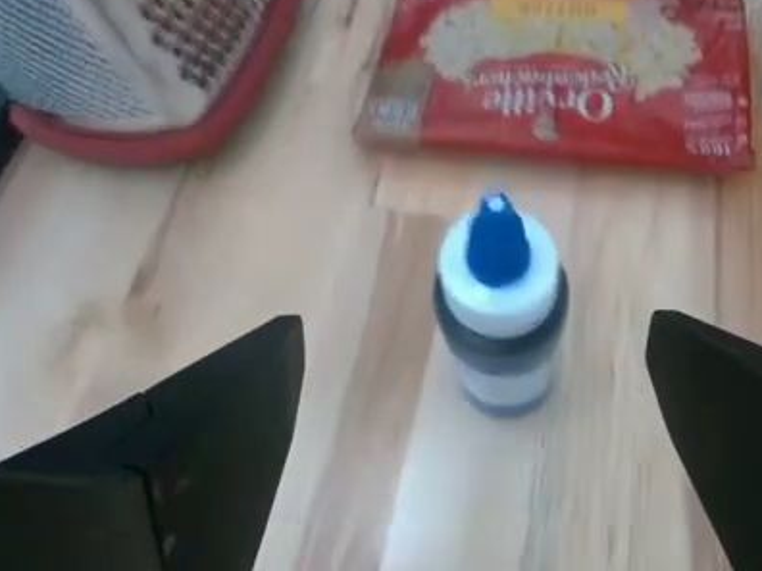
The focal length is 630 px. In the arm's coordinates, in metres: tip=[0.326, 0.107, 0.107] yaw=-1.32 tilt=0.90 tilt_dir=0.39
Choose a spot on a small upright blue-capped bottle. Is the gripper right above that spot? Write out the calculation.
Small upright blue-capped bottle: at (495, 312)
Going straight down, the gripper lands at: (519, 464)
Gap right in the image ≈ 0.000 m
Gap up in the image ≈ 0.016 m
Image right, in the arm's axes = (cos(yaw), sin(yaw)) = (cos(-1.32), sin(-1.32)) = (0.248, -0.969)
Image up, in the arm's axes = (-sin(yaw), cos(yaw)) = (0.969, 0.248)
Move = gap right · image right + gap up · image up = 0.000 · (0.248, -0.969) + 0.016 · (0.969, 0.248) = (0.016, 0.004) m
Target = tip + move = (0.326, 0.107) + (0.016, 0.004) = (0.342, 0.111) m
Length of the move = √(0.016² + 0.004²) = 0.016 m
Lined up (within 0.02 m)? 0.016 < 0.02, so yes
